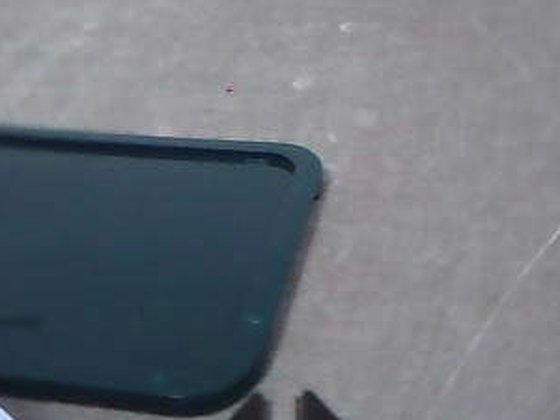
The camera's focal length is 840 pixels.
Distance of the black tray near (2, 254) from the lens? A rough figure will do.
Around 13 inches.
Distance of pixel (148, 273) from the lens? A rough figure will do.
Around 13 inches.
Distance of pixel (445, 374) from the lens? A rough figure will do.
Around 11 inches.
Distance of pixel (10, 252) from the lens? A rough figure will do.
Around 13 inches.
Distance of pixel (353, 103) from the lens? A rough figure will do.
Around 18 inches.
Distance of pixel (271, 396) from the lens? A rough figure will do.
Around 11 inches.
